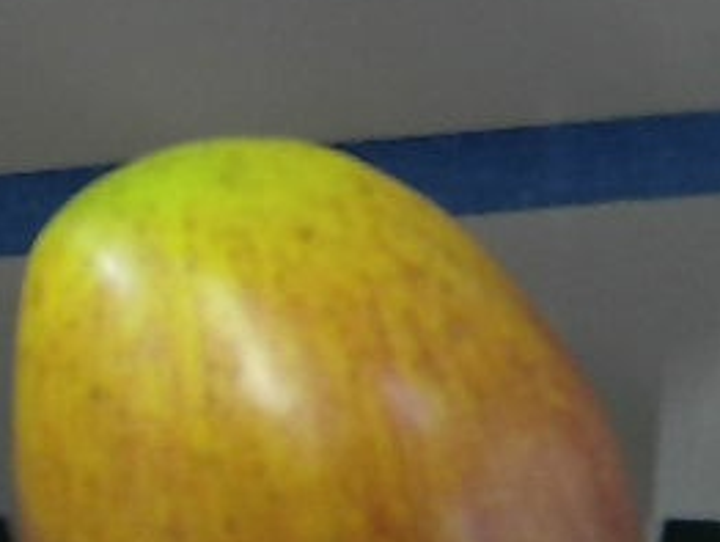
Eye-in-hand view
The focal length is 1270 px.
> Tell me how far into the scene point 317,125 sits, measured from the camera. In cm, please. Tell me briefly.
Its depth is about 14.4cm.
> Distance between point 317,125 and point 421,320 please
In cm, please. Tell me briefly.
Straight line: 3.3cm.
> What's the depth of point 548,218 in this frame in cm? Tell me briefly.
The depth is 15.2cm.
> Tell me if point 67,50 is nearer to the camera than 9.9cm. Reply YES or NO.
NO
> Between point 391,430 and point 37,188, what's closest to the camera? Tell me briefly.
That's point 391,430.
